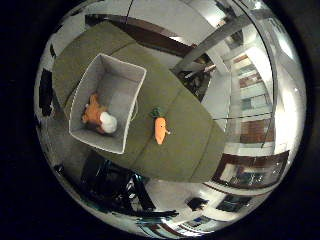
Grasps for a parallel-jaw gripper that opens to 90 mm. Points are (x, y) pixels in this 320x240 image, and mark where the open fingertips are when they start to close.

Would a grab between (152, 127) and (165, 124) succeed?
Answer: Yes

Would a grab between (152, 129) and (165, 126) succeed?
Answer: Yes

